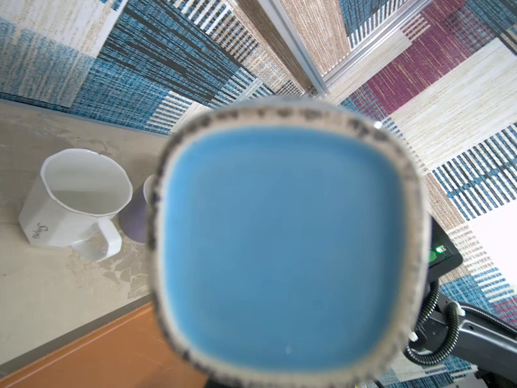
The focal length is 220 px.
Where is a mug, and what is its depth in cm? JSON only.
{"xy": [54, 205], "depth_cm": 21.4}
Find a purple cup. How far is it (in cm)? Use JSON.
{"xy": [133, 214], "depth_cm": 33.9}
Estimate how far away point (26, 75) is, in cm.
33.0
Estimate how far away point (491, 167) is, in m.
0.583
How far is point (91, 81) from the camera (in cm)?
38.8
